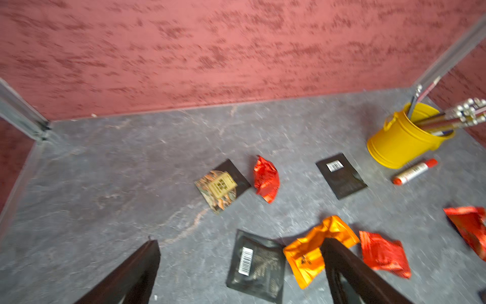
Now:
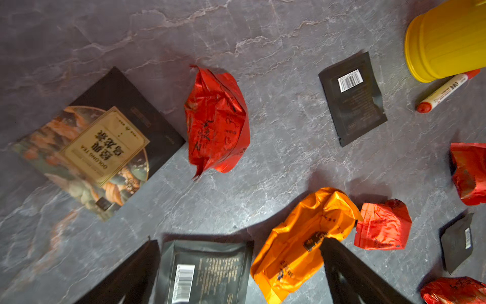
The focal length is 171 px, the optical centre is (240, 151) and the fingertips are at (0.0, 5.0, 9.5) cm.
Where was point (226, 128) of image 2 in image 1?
[269, 177]
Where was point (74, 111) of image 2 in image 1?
[213, 172]
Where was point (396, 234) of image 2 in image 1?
[389, 253]
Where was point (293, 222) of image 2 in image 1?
[310, 237]
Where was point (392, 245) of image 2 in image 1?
[390, 263]
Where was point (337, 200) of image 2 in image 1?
[336, 223]
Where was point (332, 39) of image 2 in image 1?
[320, 148]
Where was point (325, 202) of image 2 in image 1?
[330, 225]
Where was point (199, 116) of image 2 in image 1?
[258, 173]
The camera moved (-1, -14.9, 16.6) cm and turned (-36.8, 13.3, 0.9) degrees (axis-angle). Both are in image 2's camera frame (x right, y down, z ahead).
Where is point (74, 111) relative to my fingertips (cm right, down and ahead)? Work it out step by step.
Same point in image 1: (213, 172)
Lens distortion: small
Without the rotation = (213, 172) rotated by (36.8, -13.3, -0.9) degrees = (160, 50)
Parallax in x = 160 - 74 = 86 px
Pixels from centre = 160 - 240 = -80 px
Depth = (focal length · move right - pixels from centre · move ahead) / parallax = (171 · (-1) - (-80) · 16.6) / 86 = (-171 - (-1328)) / 86 = 1157 / 86 = 13.5 cm
Right of the camera ≈ -13.2 cm
Down from the camera ≈ -2.9 cm
From the fingertips = (right, down, depth) - fingertips = (-13.2, -2.9, 13.5) - (0.0, 5.0, 9.5) = (-13.2, -7.9, 4.0) cm
Would closing now pinch that exact spot? no
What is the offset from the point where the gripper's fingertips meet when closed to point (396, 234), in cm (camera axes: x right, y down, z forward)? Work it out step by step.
Same point in image 1: (389, 253)
Lens distortion: small
Without the rotation = (389, 253) rotated by (36.8, -13.3, -0.9) degrees = (317, 126)
Parallax in y = 126 - 234 = -108 px
Pixels from centre = 126 - 151 = -25 px
Depth = (focal length · move down - pixels from centre · move ahead) / parallax = (171 · (-14.9) - (-25) · 16.6) / (-108) = (-2547.9 - (-415)) / (-108) = -2132.9 / (-108) = 19.7 cm
Right of the camera ≈ 18.1 cm
Down from the camera ≈ 9.1 cm
From the fingertips = (right, down, depth) - fingertips = (18.1, 9.1, 19.7) - (0.0, 5.0, 9.5) = (18.1, 4.1, 10.2) cm
Would closing now pinch that exact spot? no
